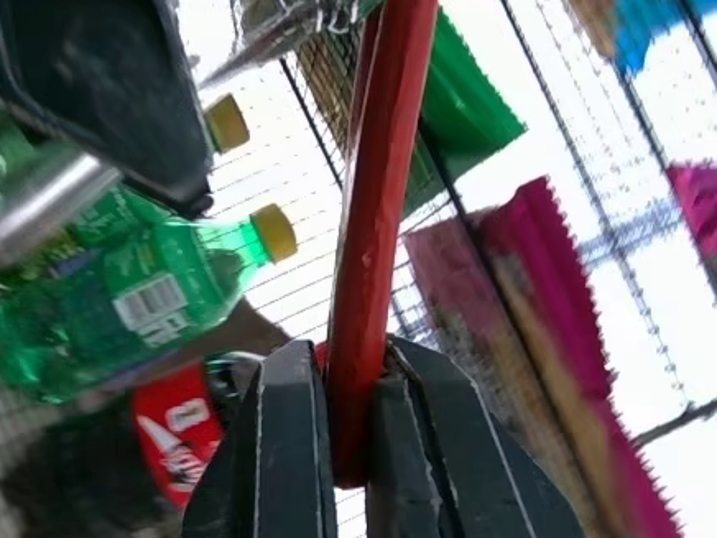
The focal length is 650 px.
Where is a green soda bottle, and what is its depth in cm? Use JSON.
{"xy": [148, 293], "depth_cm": 30.0}
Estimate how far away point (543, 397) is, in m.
0.21
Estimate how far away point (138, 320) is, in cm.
30.1
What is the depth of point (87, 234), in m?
0.30
